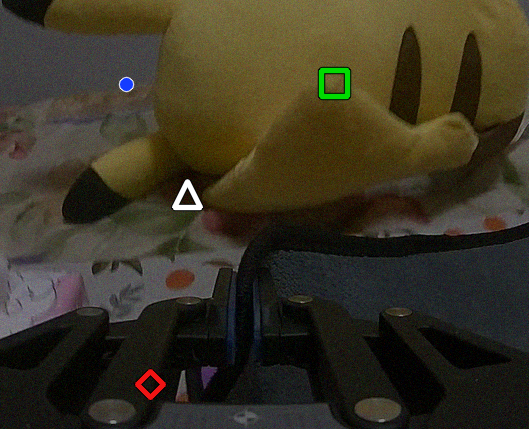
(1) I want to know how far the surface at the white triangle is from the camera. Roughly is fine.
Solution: 43 cm
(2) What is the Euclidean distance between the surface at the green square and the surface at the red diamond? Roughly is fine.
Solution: 24 cm
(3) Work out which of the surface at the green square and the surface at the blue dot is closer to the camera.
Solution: The surface at the green square
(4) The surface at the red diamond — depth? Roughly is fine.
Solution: 7 cm
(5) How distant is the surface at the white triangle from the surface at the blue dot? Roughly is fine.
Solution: 113 cm
